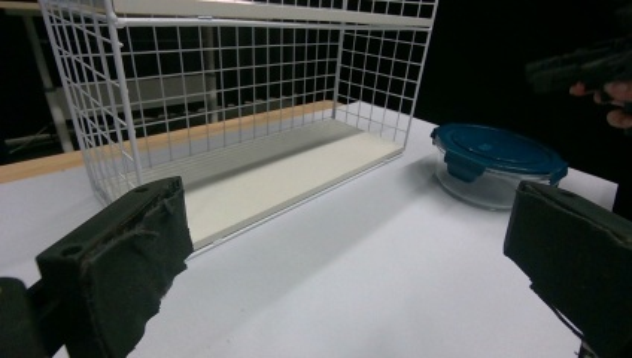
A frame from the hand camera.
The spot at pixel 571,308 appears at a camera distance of 7.1 cm.
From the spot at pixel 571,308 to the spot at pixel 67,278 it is 10.0 cm.
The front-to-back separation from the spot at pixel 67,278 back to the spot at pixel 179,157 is 37.2 cm.
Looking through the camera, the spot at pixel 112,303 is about 6.1 cm away.
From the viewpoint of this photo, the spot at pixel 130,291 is 6.6 cm away.
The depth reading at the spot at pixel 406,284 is 28.0 cm.
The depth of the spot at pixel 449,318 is 25.2 cm.
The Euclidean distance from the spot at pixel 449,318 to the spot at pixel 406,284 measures 4.2 cm.
